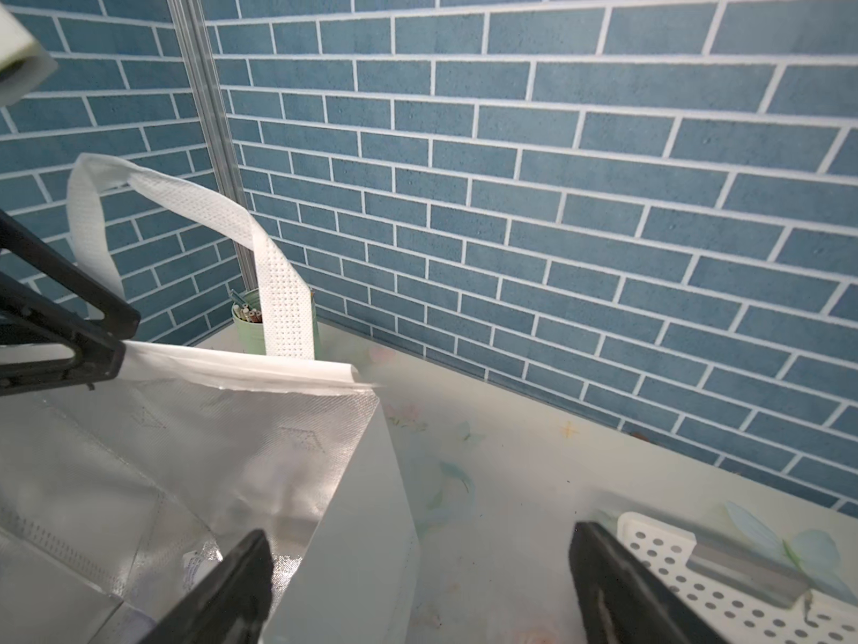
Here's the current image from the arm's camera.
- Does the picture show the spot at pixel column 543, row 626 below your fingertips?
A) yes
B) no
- A)
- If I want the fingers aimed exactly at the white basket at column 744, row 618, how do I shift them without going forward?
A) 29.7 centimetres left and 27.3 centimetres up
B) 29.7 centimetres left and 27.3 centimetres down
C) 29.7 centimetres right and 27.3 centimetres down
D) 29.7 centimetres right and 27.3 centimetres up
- C)
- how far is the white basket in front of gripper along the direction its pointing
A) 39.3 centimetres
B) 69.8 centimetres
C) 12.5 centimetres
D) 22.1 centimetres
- C)
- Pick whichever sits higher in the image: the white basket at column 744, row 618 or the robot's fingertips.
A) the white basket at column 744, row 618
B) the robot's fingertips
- B)
